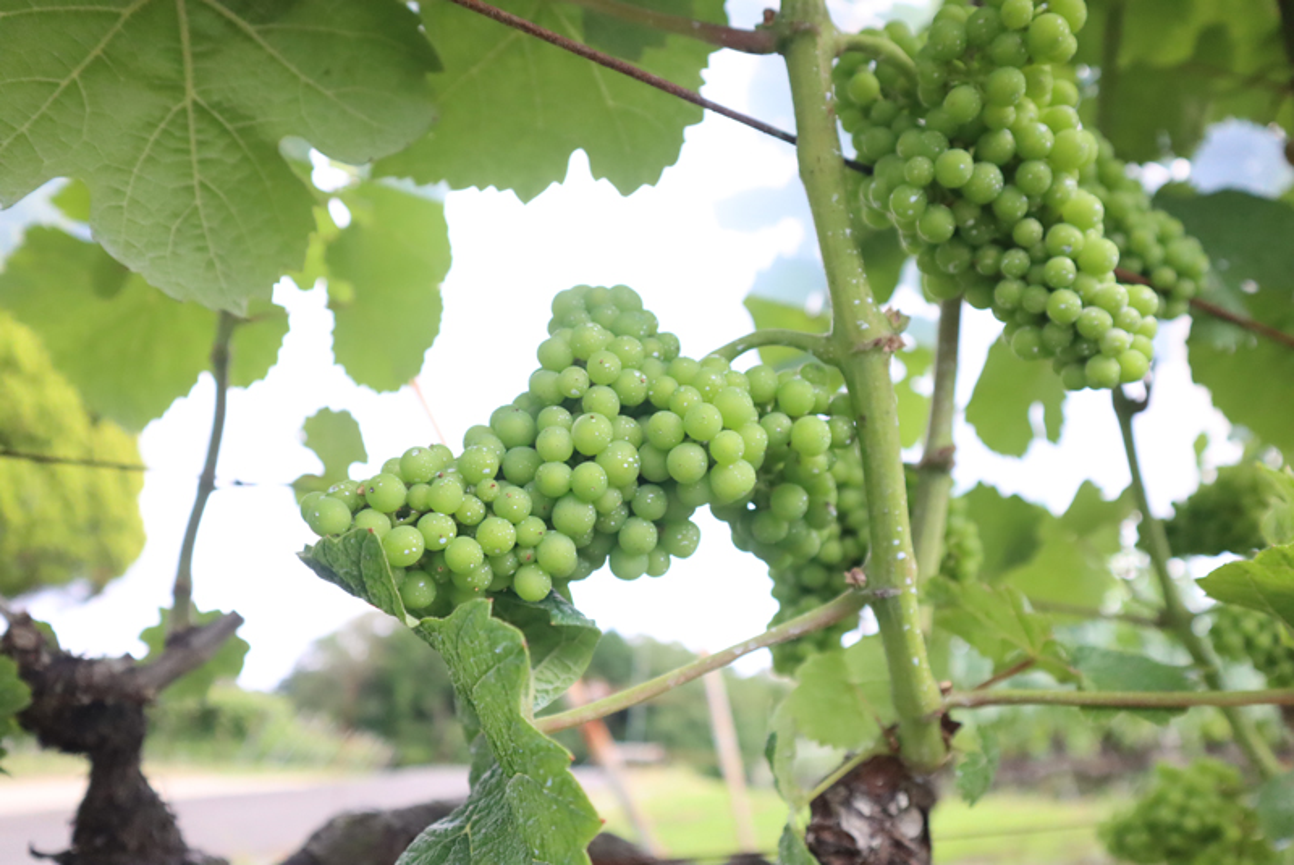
Operator: From this vantage point, how far off is the green leaf at pixel (x=387, y=283)? A rough figure will do. Reply in plain English.
Robot: Roughly 19 in from the viewpoint.
Operator: Less than 8.6 in between the lens and the unripe grape cluster at pixel (x=1145, y=233)?
Robot: no
Operator: how far away is the spot at pixel (x=42, y=298) from the camera in this shot
A rough figure will do. Reply in plain English.
Robot: Roughly 19 in.
Operator: How far is the vine stem at pixel (x=1178, y=605) from where the picture was taken? A rough figure will do. Reply in plain English.
Robot: Somewhere near 17 in.
